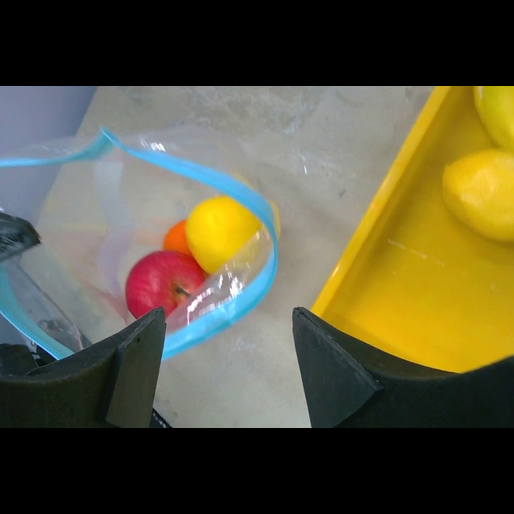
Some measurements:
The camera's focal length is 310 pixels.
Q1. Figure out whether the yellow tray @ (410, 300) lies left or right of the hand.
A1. Right.

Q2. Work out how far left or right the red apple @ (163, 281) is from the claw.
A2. 5.9 centimeters to the left.

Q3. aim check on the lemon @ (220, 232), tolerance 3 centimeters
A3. No.

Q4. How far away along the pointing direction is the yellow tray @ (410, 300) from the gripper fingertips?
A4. About 10.0 centimeters.

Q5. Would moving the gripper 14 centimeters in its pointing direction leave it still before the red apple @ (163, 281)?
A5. No.

